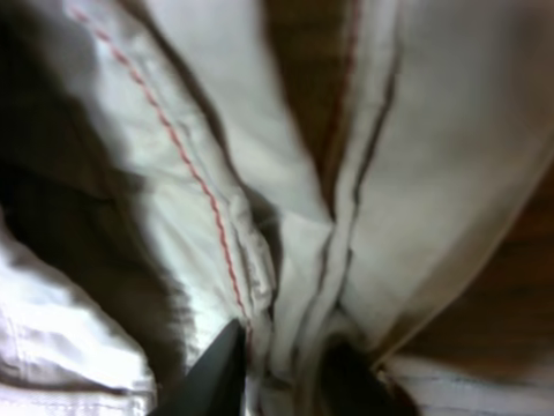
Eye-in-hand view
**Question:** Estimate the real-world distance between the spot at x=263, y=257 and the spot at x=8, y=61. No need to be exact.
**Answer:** 3 inches.

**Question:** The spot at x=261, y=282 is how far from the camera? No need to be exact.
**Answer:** 3 inches.

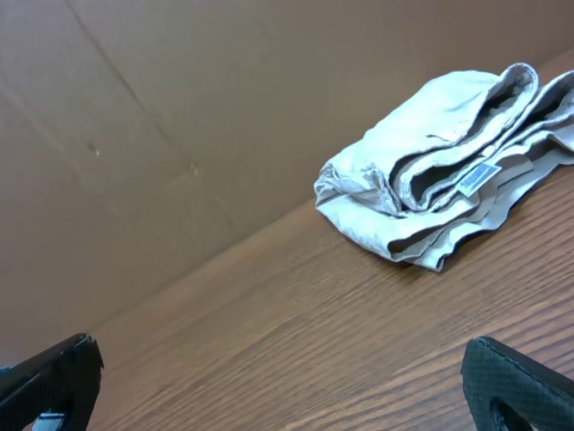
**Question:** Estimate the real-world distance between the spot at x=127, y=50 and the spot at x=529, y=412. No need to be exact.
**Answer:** 23 inches.

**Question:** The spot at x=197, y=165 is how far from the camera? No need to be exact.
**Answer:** 24 inches.

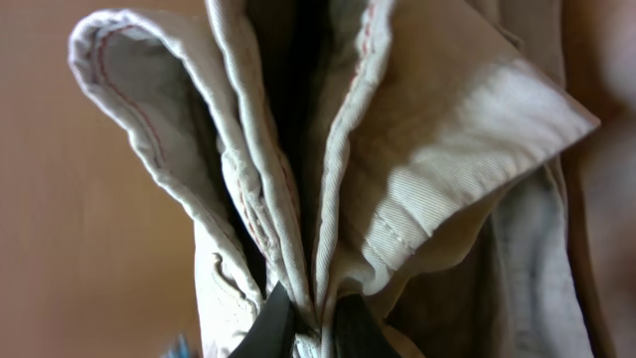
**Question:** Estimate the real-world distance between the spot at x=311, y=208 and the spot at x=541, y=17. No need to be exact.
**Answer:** 4 inches.

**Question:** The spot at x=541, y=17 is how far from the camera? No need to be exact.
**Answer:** 4 inches.

